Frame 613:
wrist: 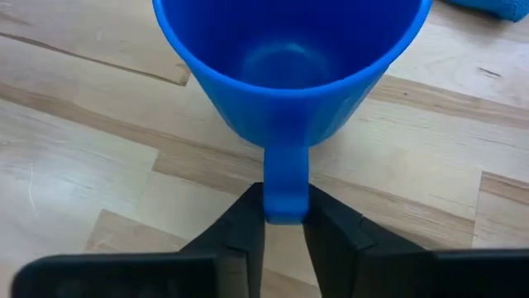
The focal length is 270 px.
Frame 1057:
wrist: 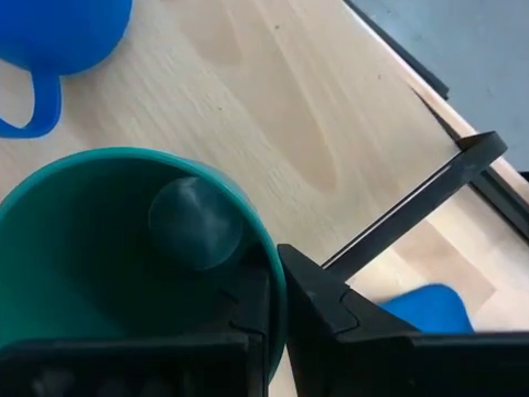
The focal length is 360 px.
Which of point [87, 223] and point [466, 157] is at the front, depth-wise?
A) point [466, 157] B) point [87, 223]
B) point [87, 223]
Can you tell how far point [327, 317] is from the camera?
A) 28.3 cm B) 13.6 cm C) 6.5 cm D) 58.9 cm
C) 6.5 cm
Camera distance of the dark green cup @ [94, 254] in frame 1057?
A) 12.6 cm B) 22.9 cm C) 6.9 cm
A) 12.6 cm
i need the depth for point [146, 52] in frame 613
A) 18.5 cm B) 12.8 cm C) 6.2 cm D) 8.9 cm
A) 18.5 cm
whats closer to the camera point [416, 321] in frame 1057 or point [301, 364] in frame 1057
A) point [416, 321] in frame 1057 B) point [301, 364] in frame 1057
B) point [301, 364] in frame 1057
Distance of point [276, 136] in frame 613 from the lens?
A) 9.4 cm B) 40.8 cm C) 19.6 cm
A) 9.4 cm
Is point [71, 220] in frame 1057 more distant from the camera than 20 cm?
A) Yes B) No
B) No
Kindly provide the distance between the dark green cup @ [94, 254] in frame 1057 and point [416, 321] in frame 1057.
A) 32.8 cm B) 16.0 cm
A) 32.8 cm
